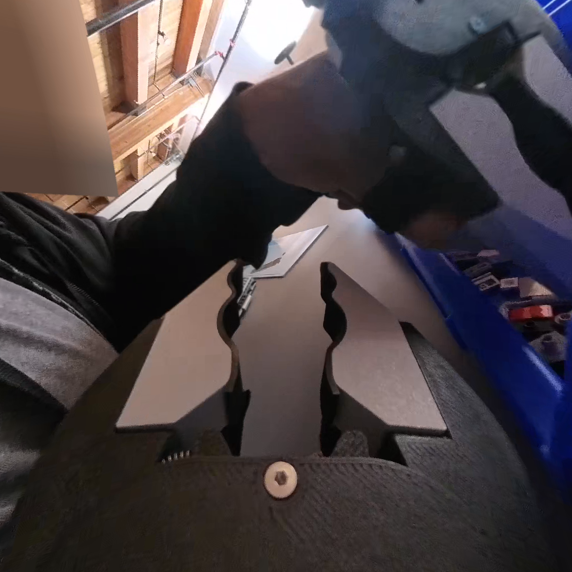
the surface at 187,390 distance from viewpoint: 6.9 cm.
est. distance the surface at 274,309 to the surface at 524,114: 29.6 cm.
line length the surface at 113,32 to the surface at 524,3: 550.8 cm.
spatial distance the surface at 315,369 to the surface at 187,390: 17.5 cm.
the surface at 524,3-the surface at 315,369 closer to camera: The surface at 524,3.
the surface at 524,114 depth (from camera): 11.1 cm.
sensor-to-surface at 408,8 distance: 9.5 cm.
